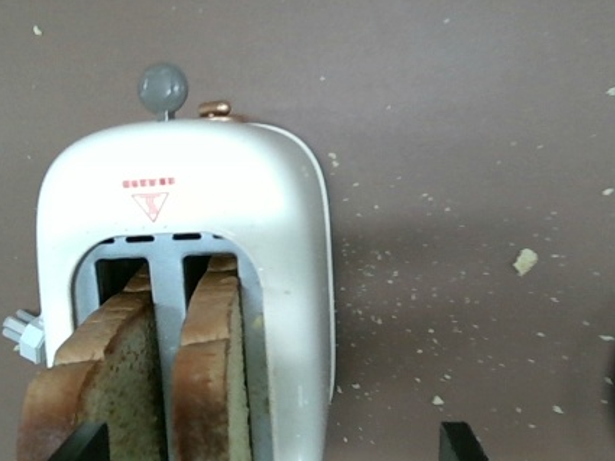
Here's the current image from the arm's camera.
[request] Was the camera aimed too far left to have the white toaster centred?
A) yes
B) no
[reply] B) no
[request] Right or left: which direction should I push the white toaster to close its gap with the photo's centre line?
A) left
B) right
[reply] B) right
